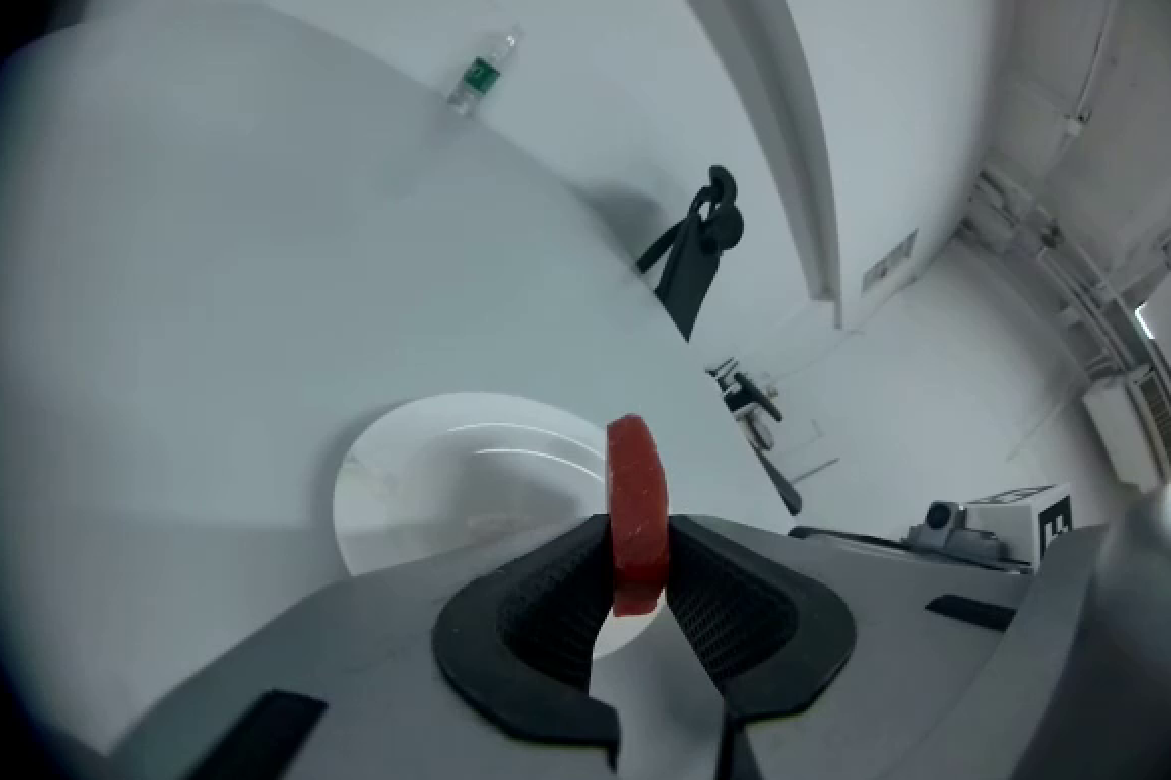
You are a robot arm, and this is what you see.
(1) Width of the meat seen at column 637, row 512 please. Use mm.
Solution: ~19 mm
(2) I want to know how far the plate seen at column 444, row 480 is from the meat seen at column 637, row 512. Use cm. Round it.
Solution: ~7 cm
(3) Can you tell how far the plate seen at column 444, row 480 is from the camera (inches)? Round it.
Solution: ~4 in
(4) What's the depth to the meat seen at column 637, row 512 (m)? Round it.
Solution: ~0.09 m
